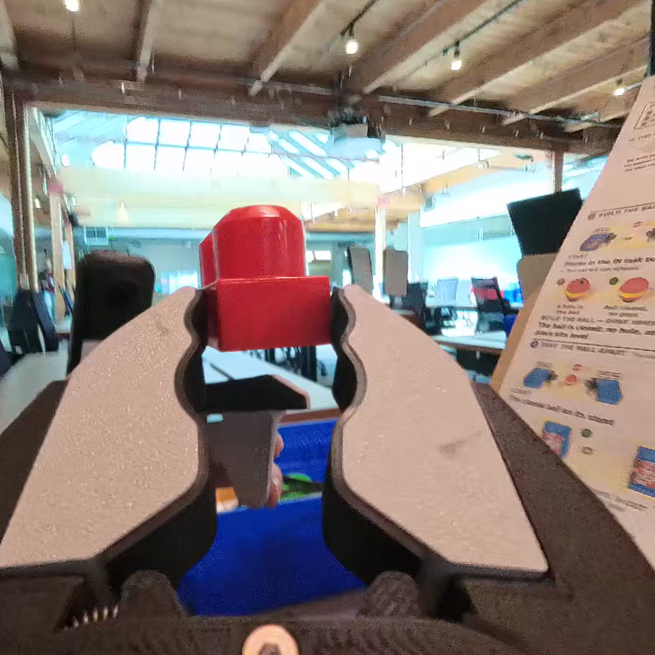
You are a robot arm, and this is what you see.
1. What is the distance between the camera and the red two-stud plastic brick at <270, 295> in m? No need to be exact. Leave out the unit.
0.12
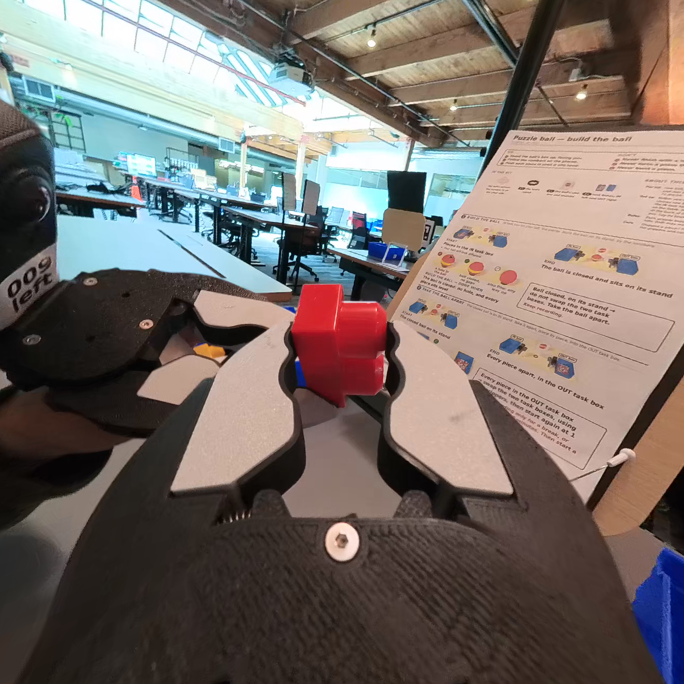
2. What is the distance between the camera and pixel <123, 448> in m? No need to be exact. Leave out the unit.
0.35
